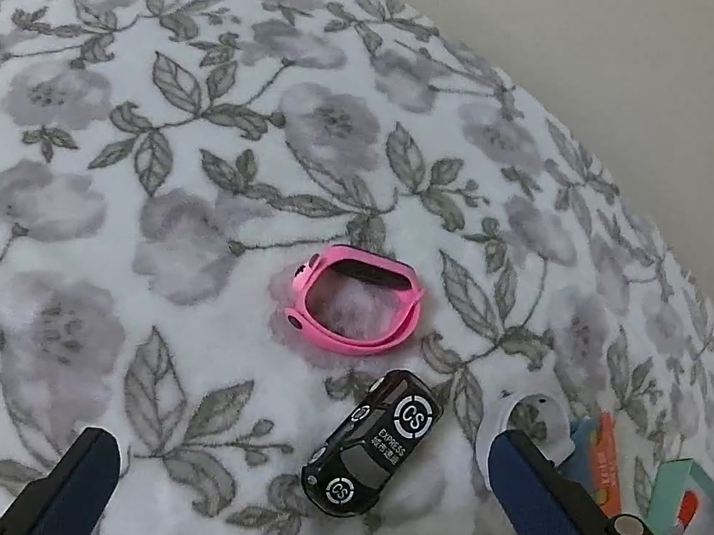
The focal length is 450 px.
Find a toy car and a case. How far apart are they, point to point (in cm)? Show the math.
Toy car: pixel (372, 443), depth ≈ 17.3 cm
Case: pixel (600, 458), depth ≈ 20.7 cm
Difference in the image plane ≈ 15.1 cm
Depth difference = 20.7 - 17.3 = 3.4 cm
Straight-line distance = √(difference in the image plane² + depth difference²) = √(15.1² + 3.4²) = 15.5 cm
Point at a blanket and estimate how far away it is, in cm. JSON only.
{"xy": [14, 244], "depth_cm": 18.2}
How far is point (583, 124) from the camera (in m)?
0.33
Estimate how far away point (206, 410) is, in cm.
18.5
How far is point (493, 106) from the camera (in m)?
0.30
